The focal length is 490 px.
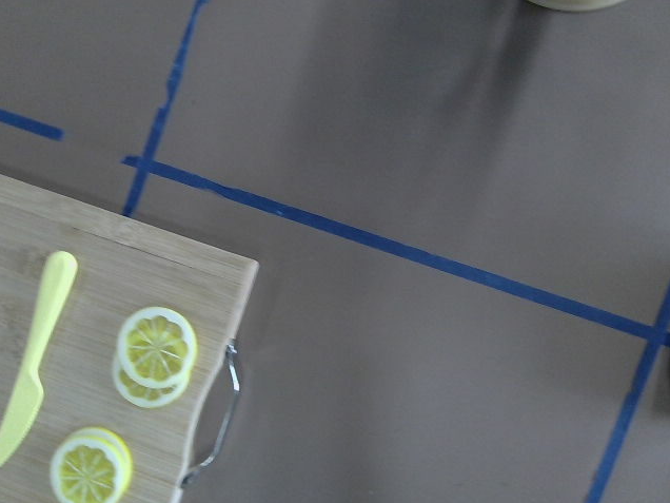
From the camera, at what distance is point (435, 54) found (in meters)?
0.36

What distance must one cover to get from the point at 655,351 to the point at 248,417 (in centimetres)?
30.2

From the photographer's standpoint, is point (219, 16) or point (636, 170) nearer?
point (636, 170)

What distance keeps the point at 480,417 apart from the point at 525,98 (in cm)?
23.5

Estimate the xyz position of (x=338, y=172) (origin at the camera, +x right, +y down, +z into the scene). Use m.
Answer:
(0.003, -0.059, 0.366)

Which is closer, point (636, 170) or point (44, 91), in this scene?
point (636, 170)

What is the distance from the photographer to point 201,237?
0.38 meters

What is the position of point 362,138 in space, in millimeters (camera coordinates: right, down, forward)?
(21, -84, 364)

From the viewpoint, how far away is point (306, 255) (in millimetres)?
368

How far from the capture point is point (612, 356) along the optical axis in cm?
35.0

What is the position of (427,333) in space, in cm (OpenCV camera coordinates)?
(6.8, 6.1, 36.1)

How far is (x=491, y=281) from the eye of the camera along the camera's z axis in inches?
14.04

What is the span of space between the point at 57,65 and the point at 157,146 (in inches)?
4.14

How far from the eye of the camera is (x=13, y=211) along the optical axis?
37.2 centimetres

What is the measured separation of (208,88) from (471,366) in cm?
28.9

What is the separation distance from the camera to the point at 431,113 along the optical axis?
0.36 m

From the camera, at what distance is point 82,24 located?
15.07 inches

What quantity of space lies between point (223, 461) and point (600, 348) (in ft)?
0.96

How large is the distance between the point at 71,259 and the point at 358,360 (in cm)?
22.6

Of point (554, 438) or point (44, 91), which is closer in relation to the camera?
point (554, 438)

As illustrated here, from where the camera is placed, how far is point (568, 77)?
1.149 ft
